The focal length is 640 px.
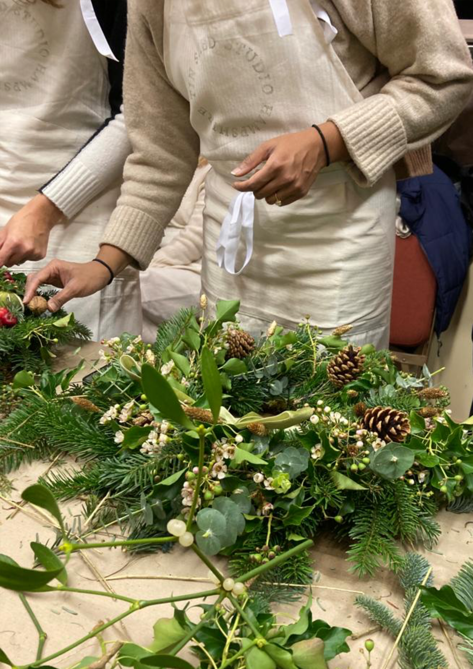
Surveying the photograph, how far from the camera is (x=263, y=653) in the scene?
0.41m

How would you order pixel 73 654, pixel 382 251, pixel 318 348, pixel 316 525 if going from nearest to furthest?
1. pixel 73 654
2. pixel 316 525
3. pixel 318 348
4. pixel 382 251

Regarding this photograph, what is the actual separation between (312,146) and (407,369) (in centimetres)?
139

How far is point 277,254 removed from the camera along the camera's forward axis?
3.10 ft

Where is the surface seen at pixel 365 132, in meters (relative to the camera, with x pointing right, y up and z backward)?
(0.16, 0.25, -0.78)

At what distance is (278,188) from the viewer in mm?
768

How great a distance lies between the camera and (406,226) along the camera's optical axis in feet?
6.33

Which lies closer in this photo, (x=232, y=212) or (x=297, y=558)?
(x=297, y=558)

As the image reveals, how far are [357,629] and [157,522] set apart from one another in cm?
19

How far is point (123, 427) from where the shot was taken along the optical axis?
649 millimetres

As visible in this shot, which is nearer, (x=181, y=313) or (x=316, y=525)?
(x=316, y=525)

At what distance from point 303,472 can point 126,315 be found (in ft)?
2.20

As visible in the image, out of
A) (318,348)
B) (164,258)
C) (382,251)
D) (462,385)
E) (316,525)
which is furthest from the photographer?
(164,258)

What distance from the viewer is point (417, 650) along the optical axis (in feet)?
1.45

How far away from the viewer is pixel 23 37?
1014 mm

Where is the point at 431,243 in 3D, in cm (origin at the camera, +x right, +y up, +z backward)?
(58, 27, -188)

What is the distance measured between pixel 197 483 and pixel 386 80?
66 centimetres

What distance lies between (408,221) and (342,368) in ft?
4.45

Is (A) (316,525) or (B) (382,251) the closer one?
(A) (316,525)

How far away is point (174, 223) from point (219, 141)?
1.48 meters

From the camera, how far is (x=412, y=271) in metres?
1.93

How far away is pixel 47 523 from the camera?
60 centimetres

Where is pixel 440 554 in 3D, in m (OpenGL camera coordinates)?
(0.18, -0.19, -0.56)
